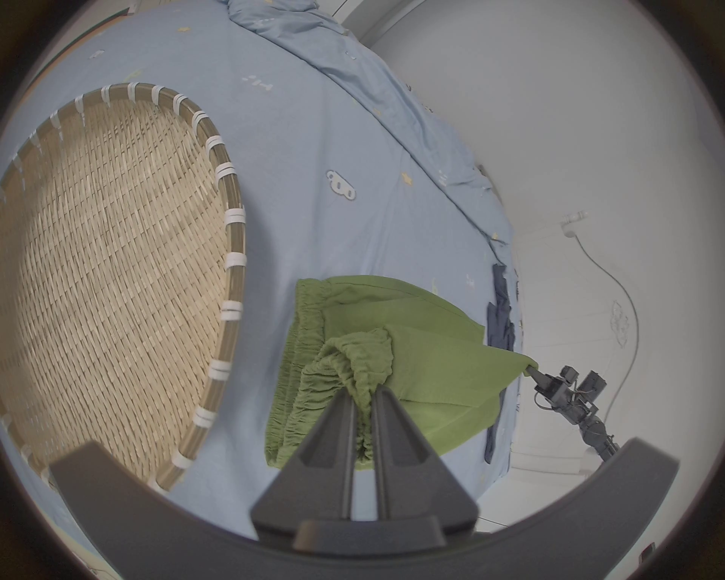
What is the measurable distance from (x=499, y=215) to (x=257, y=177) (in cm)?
87.7

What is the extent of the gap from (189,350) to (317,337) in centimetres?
10.5

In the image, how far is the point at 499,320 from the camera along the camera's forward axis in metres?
0.579

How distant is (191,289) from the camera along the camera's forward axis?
4.58 inches

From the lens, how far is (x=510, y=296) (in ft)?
2.704

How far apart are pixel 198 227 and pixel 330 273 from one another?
0.137 meters

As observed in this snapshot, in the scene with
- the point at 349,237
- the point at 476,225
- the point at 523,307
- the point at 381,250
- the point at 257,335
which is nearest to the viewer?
the point at 257,335

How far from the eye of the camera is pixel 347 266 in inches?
9.22

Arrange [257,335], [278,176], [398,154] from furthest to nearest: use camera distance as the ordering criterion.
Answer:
[398,154]
[278,176]
[257,335]

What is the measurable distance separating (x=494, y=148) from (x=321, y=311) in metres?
1.694

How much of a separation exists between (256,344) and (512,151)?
1.813 meters

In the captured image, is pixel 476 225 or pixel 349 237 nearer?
pixel 349 237

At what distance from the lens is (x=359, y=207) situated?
0.266 m

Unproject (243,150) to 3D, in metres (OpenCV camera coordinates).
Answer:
(-0.134, -0.157, 0.168)

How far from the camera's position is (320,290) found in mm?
187

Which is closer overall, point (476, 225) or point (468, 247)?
point (468, 247)

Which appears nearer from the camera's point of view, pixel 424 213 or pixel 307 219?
pixel 307 219

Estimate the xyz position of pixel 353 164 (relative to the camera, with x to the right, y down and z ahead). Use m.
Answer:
(-0.014, -0.198, 0.275)

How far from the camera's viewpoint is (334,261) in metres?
0.223

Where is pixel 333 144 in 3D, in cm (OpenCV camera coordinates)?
(-4.4, -22.7, 25.8)

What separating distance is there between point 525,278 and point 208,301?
1.381 metres

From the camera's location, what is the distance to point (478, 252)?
1.927ft

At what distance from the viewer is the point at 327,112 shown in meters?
0.264
